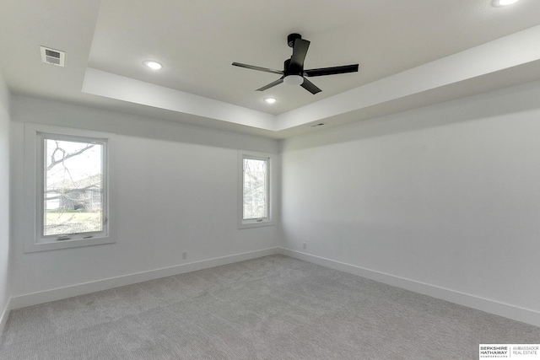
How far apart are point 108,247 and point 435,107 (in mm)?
4767

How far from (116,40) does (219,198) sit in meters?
2.90

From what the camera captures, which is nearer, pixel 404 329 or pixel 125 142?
pixel 404 329

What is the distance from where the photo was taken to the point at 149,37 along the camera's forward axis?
8.00ft

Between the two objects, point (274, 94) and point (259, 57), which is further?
point (274, 94)

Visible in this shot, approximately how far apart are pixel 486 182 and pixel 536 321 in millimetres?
1458

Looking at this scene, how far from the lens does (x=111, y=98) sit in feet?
10.5

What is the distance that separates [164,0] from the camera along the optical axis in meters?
1.98

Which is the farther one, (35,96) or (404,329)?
(35,96)

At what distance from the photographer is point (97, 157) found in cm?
369

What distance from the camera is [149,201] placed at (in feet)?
13.2

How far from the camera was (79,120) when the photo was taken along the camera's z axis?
11.4 ft

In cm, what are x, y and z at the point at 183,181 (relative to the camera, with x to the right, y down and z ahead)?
(-143, 3, 438)

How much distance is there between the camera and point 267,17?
2174 mm

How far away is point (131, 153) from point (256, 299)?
2708 mm

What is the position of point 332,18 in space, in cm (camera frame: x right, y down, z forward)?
(52, -134, 221)

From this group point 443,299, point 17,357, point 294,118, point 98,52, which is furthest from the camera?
point 294,118

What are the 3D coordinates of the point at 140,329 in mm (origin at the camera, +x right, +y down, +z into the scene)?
(-1258, 1450, 2576)

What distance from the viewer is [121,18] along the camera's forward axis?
7.13 feet

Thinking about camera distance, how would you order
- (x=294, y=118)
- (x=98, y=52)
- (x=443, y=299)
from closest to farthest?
(x=98, y=52), (x=443, y=299), (x=294, y=118)

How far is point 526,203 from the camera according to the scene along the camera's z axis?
2797 millimetres

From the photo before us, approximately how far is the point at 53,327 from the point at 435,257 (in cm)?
436

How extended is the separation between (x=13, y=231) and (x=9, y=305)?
806 mm
